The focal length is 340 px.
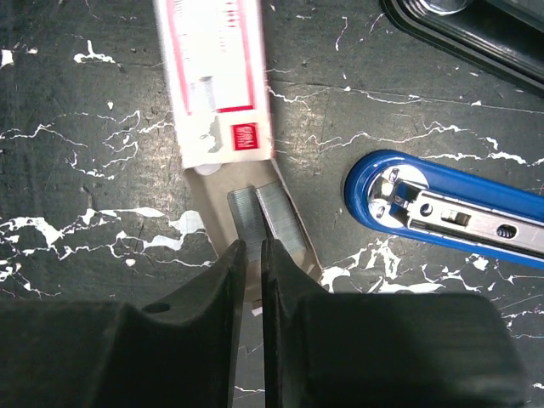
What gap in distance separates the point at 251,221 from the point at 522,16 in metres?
0.133

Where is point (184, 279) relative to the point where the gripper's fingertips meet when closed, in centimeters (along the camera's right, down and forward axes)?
(-3.5, 1.8, 1.4)

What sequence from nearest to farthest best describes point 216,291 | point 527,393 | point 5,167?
1. point 527,393
2. point 216,291
3. point 5,167

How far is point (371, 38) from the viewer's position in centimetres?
13.9

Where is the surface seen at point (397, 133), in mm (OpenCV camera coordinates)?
(56, -33, 150)

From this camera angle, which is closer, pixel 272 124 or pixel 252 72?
pixel 252 72

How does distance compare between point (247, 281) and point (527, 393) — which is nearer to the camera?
point (527, 393)

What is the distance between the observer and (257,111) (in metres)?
0.130

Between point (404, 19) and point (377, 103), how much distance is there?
0.033 m

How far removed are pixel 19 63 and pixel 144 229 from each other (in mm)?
85

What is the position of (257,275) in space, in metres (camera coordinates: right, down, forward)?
(-0.007, 0.033, 0.161)

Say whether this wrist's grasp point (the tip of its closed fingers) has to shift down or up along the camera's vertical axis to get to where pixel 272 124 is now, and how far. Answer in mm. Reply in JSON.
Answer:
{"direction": "up", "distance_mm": 53}

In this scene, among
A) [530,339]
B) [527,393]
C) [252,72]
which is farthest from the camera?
[530,339]

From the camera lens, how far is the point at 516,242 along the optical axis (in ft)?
0.447

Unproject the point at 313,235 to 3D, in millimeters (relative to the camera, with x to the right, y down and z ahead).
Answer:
(19, 14, 161)

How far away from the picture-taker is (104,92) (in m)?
0.140

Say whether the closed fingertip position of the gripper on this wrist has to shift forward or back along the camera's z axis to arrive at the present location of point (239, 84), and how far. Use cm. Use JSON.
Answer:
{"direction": "back", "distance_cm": 2.3}

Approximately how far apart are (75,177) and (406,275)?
165mm

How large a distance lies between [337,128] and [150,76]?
0.271ft

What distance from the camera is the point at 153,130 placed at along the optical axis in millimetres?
145

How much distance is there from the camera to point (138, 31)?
0.134 m

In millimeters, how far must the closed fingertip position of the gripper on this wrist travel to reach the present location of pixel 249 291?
30

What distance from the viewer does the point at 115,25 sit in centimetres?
13.3

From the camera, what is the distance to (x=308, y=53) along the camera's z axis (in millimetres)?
140

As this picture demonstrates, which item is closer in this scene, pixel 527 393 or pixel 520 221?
pixel 527 393

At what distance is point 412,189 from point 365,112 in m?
0.042

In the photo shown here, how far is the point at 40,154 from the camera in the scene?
0.145 m
